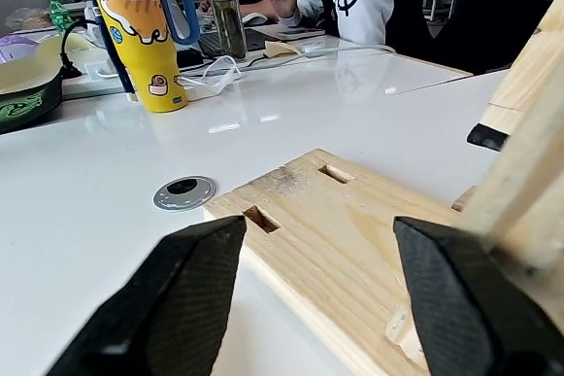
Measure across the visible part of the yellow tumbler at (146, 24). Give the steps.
Physical size: about 13.4 cm
Edge pixels: (112, 39), (193, 6)
Size in pixels = sqrt((193 - 112)^2 + (39 - 6)^2) = 87 px
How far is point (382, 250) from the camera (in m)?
0.193
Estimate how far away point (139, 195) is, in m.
0.297
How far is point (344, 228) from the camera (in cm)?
21.0
